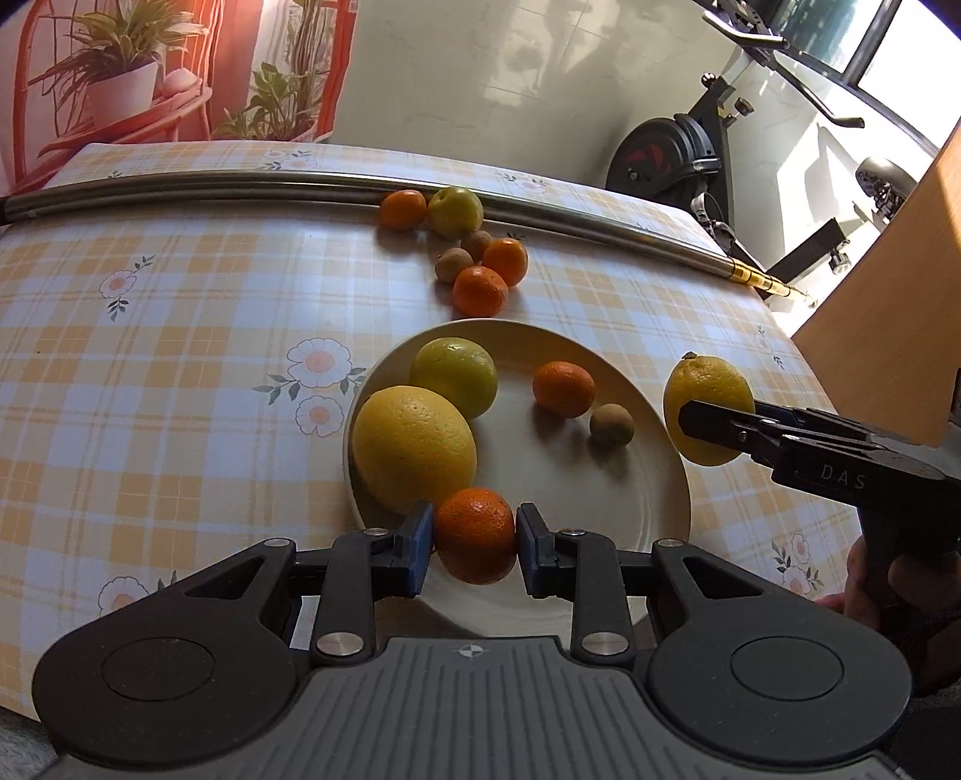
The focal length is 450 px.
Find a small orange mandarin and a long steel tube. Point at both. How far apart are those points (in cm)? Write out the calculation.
Small orange mandarin: at (476, 534), depth ≈ 12.6 cm
Long steel tube: at (241, 183), depth ≈ 31.1 cm
Offset across the image ≈ 30.1 cm
Depth offset = 31.1 - 12.6 = 18.5 cm
Distance = √(offset across the image² + depth offset²) = √(30.1² + 18.5²) = 35.3 cm
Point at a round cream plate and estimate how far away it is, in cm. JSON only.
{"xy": [625, 498], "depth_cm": 25.4}
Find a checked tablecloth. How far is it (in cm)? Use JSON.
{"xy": [181, 336], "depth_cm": 23.5}
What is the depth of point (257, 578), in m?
0.076
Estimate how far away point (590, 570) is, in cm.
8.5
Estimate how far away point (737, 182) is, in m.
1.109
